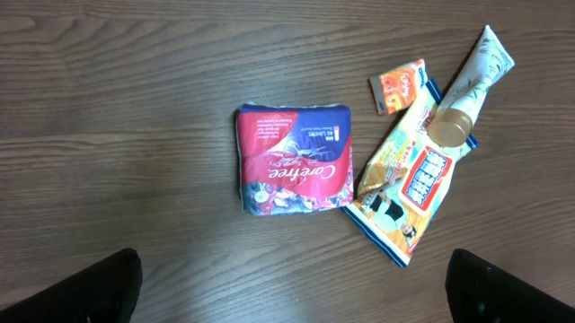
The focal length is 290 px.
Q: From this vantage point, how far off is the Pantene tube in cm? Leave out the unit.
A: 41
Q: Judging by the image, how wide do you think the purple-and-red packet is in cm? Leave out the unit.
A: 13
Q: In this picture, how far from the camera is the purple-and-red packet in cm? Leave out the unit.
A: 32
